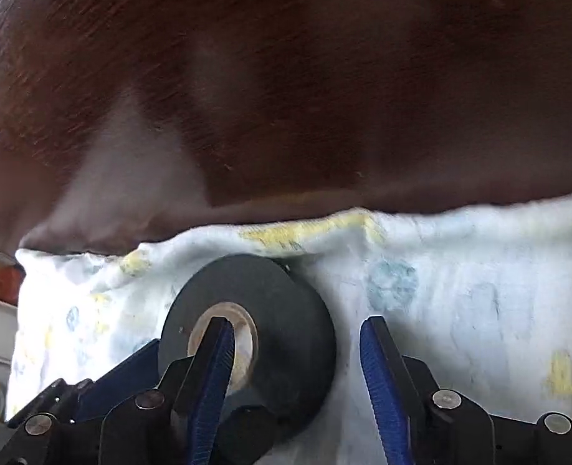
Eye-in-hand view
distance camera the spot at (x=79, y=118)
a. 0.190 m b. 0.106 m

b

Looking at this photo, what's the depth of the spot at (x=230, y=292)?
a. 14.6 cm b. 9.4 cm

a

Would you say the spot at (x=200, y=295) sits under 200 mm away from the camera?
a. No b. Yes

b

